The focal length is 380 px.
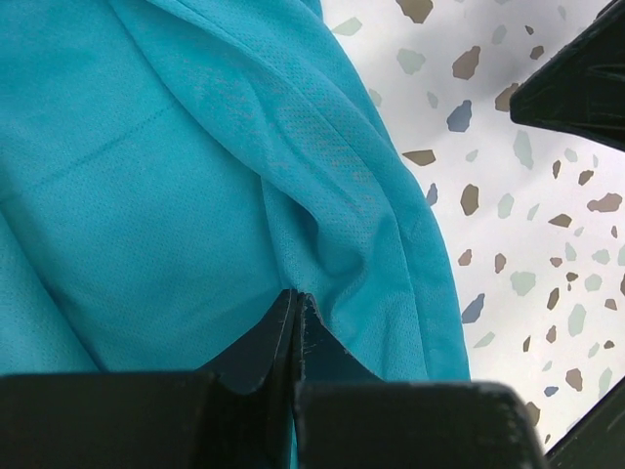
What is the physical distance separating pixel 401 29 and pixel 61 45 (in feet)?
0.45

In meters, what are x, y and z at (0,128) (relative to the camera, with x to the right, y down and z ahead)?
(-0.105, -0.036, 0.124)

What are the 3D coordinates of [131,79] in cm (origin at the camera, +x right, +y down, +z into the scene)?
(-6.7, -5.7, 13.5)

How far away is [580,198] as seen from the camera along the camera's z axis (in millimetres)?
227

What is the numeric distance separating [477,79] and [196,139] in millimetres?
141

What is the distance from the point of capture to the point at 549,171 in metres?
0.22

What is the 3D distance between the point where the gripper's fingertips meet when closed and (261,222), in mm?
35

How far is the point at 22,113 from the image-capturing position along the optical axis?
12.6 cm

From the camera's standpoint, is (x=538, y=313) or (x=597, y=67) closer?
(x=597, y=67)

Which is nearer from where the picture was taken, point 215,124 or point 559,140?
point 215,124

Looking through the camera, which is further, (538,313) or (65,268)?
(538,313)

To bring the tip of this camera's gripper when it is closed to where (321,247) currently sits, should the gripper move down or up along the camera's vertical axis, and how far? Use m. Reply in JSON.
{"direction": "up", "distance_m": 0.020}

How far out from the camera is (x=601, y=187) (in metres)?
0.23

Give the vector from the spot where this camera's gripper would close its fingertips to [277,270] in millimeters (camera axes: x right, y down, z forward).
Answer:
(-9, -11, 12)

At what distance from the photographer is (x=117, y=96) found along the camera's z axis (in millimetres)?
135

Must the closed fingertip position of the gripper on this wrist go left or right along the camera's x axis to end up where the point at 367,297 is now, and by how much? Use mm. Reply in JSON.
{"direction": "right", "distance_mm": 30}

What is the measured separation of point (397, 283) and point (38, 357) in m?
0.14

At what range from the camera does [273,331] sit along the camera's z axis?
10.0 centimetres

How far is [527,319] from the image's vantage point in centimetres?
22.4

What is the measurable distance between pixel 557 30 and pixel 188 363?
251 mm

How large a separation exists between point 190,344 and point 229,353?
2.98 inches

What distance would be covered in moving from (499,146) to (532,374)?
14.1 centimetres

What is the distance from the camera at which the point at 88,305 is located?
5.43 inches

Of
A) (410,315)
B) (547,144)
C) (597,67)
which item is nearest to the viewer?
(597,67)

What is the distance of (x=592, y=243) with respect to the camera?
0.24 metres

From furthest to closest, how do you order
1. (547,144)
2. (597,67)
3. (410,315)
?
(547,144), (410,315), (597,67)

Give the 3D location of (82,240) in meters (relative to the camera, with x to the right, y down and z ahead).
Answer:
(-0.084, 0.001, 0.135)
